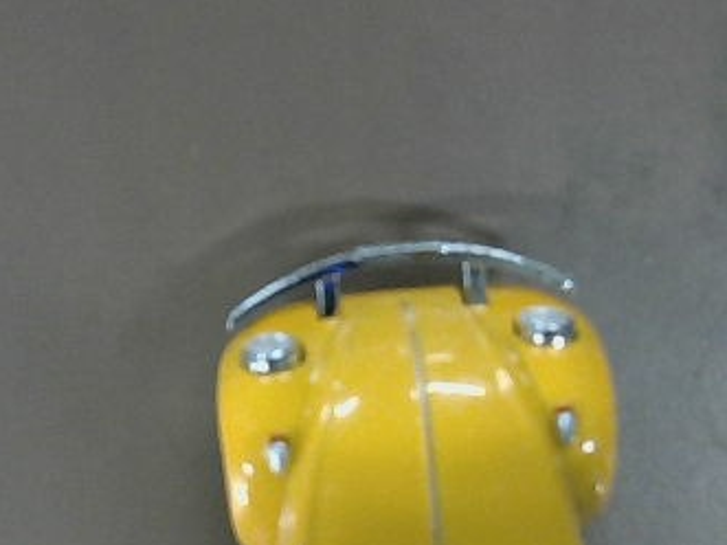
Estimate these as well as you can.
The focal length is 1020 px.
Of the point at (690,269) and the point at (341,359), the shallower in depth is the point at (341,359).
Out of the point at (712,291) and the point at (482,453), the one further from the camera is the point at (712,291).
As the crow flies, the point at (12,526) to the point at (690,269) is 10.0 centimeters.
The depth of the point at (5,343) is 13.2 centimeters.
